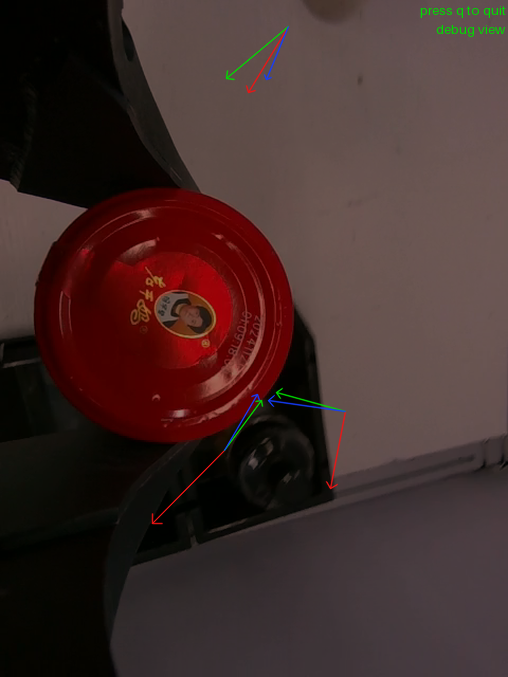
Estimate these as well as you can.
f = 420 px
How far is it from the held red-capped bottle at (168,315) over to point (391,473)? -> 0.430 m.
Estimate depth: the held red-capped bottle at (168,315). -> 0.103 m.
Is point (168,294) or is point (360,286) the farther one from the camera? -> Point (360,286).
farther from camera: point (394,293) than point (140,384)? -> Yes.
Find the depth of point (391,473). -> 0.461 m.
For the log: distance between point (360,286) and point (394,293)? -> 0.039 m.
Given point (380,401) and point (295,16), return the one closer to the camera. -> Point (295,16).
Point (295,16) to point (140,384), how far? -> 0.392 m.
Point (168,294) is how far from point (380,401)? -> 0.371 m.
